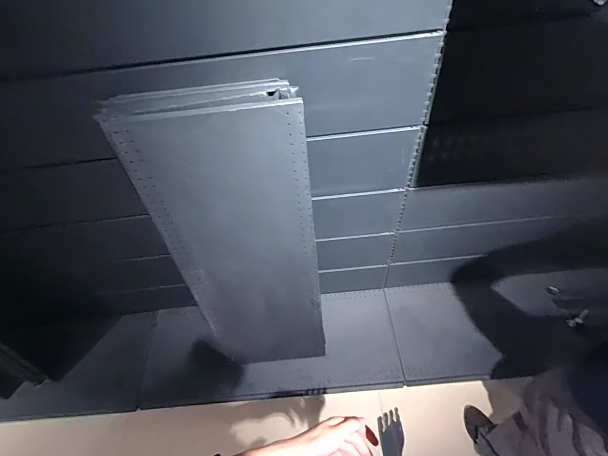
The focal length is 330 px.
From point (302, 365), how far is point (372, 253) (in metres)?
0.601

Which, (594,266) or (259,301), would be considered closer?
(259,301)

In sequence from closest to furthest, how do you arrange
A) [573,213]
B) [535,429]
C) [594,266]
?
[535,429] < [573,213] < [594,266]

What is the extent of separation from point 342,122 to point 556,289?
4.756 ft

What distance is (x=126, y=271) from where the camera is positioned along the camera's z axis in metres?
1.495

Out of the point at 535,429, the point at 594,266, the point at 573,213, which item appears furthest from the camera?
the point at 594,266

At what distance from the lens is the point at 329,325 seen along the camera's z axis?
1616 millimetres

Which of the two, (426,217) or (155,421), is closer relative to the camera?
(426,217)

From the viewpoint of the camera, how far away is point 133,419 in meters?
1.532

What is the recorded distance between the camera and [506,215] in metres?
1.389

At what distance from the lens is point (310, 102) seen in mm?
915

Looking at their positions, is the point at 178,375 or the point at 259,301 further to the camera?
the point at 178,375

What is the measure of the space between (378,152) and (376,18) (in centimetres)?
36.3

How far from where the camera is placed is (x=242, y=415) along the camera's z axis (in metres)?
1.480

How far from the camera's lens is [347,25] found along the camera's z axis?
772 millimetres

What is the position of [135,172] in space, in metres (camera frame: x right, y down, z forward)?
(-0.432, -0.142, 0.840)

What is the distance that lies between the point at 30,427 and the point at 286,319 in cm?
125.7

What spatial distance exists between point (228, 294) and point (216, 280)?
93 mm

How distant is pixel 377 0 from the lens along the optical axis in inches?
28.64

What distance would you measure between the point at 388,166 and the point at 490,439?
3.782ft

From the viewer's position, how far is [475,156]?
3.654 feet

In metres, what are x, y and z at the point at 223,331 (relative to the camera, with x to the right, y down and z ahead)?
(-0.348, 0.448, 1.421)

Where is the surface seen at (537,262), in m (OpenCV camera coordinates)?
(1.182, 0.174, 1.659)
